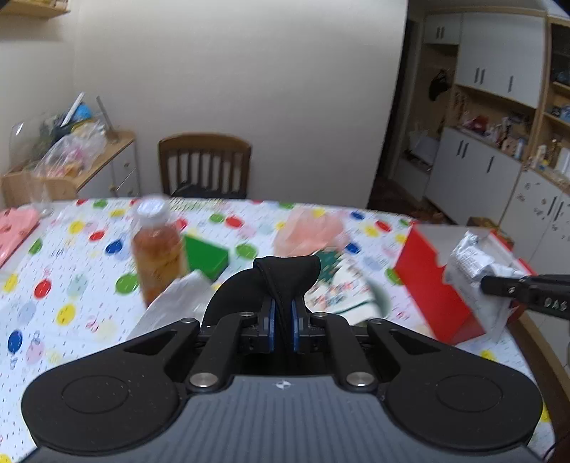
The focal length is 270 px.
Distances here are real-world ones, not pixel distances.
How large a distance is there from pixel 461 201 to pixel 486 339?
82.57 inches

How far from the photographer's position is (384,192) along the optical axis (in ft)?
9.342

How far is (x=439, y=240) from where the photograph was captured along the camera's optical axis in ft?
1.594

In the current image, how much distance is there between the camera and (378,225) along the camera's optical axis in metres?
0.653

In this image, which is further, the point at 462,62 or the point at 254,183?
the point at 462,62

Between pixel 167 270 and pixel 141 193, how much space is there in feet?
3.809

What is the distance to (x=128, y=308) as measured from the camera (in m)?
0.349

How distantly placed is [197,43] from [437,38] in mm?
2526

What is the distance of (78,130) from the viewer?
26.41 inches

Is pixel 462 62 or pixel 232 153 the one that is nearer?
pixel 232 153

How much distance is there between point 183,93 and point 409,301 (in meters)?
1.164

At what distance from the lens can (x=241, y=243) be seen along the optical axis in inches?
20.60

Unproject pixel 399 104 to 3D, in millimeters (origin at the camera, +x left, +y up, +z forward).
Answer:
(-1383, 1587, 2664)

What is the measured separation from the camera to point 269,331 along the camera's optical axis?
9.8 cm

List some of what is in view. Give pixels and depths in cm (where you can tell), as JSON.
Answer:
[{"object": "black pouch", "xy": [285, 271]}, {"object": "table", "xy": [71, 285], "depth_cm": 35.4}, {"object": "bottle", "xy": [159, 249], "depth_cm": 25.6}]

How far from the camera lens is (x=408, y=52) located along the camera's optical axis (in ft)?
7.508

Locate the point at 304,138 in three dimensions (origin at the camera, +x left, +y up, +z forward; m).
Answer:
(-0.106, 0.487, 1.239)

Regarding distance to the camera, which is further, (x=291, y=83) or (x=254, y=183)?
(x=254, y=183)
